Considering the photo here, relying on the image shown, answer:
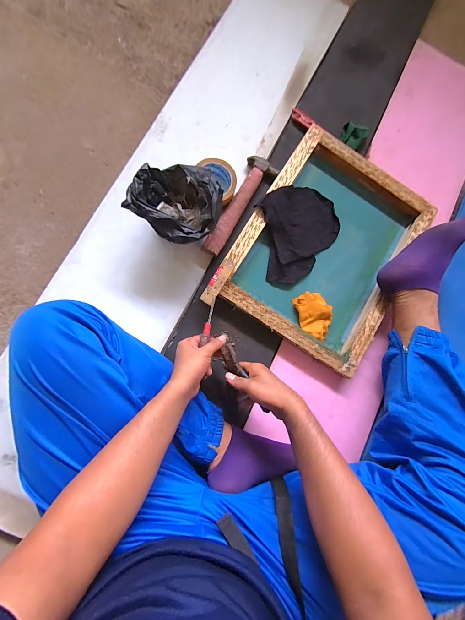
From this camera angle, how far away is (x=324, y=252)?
0.646 metres

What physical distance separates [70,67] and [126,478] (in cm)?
84.8

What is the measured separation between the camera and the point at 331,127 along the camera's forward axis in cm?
67.1

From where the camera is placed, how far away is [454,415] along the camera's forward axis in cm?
47.2

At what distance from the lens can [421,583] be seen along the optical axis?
38.6cm

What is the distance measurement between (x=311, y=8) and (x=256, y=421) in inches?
39.89

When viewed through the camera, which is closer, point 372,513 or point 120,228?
point 372,513

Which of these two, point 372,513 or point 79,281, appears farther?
point 79,281

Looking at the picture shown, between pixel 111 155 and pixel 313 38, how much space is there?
22.89 inches

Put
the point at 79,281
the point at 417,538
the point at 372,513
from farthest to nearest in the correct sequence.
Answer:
1. the point at 79,281
2. the point at 417,538
3. the point at 372,513

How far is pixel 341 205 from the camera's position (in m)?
0.663

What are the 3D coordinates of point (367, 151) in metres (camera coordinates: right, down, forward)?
(0.343, -0.401, 0.688)

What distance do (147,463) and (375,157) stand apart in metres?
0.833

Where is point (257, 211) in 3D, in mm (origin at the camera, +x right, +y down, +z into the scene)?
(56, -218, 604)

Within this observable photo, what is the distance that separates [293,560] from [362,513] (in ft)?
0.507

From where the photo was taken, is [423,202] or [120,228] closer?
[120,228]

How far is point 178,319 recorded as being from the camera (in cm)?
60.3

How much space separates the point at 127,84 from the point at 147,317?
0.548m

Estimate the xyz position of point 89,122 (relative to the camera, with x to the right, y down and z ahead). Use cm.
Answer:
(-32.6, -42.5, 61.6)

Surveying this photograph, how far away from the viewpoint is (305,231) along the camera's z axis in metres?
0.643

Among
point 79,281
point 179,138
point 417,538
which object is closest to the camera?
point 417,538

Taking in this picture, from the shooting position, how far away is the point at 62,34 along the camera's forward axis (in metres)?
0.620

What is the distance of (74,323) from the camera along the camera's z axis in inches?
17.05
